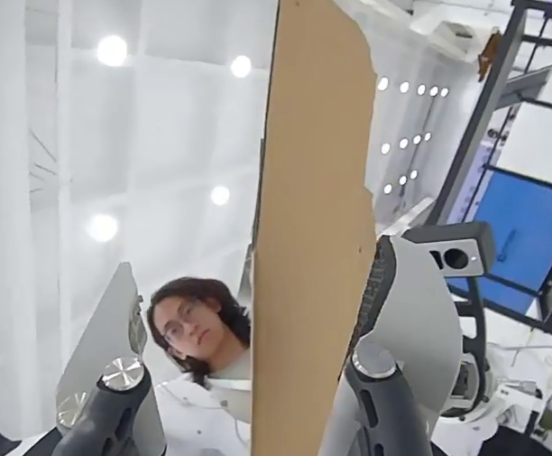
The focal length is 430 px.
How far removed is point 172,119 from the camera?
13.529 ft

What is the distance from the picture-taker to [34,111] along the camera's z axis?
3.294 meters

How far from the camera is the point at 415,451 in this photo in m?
0.073

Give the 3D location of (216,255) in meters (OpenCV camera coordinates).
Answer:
(-0.774, 0.349, 5.007)

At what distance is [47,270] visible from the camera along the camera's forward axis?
3.615m

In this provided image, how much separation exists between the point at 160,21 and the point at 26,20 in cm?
108.9

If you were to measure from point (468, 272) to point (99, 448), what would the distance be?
298mm

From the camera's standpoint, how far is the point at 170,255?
4.509 m

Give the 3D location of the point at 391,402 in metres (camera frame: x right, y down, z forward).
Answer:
(0.021, 0.033, 0.081)

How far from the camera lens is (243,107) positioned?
4744 mm

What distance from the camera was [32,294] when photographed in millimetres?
3548

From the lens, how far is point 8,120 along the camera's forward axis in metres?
3.229

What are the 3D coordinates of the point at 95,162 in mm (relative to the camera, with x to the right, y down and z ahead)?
(-1594, -541, 3680)

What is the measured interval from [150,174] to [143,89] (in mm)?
757

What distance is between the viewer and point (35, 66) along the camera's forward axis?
3.236m
